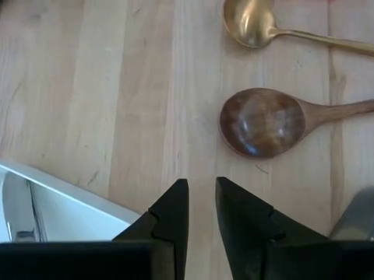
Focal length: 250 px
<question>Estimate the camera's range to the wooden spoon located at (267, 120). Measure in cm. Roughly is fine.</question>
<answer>20 cm</answer>
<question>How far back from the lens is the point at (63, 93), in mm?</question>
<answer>242 mm</answer>
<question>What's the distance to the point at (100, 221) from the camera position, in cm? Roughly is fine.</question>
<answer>22 cm</answer>
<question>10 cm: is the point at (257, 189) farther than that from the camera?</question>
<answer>yep</answer>
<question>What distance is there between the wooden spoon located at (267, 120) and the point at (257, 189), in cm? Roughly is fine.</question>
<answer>6 cm</answer>
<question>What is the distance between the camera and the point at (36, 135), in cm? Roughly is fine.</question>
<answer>24 cm</answer>
